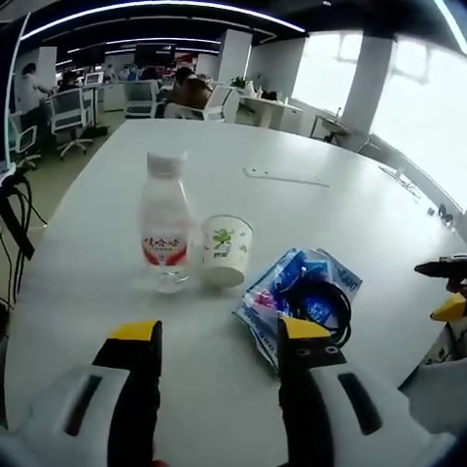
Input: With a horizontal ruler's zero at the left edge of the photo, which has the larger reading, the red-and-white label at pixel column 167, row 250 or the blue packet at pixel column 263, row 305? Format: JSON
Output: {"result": "the blue packet"}
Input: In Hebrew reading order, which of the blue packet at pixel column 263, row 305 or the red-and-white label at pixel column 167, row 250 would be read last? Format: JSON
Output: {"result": "the red-and-white label"}
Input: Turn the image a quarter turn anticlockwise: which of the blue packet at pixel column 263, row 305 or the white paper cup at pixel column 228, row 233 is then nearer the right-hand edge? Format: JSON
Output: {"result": "the blue packet"}
